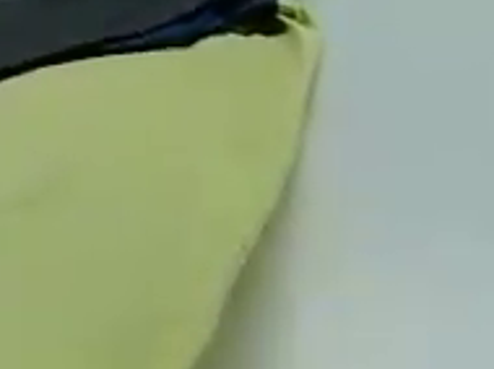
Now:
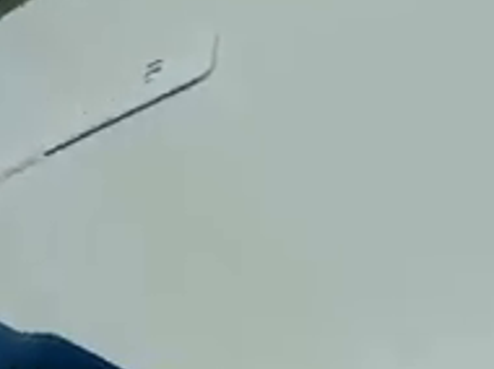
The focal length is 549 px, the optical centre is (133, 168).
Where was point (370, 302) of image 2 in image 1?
out of view
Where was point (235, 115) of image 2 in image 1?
out of view
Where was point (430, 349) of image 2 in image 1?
out of view
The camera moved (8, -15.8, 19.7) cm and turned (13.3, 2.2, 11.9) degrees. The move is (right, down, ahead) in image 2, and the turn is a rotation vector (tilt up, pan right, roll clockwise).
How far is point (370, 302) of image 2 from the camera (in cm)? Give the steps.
Match in image 1: out of view, so can't triangulate
Depth ≈ 13.6 cm
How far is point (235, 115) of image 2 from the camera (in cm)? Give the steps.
Match in image 1: out of view, so can't triangulate
Depth ≈ 24.8 cm
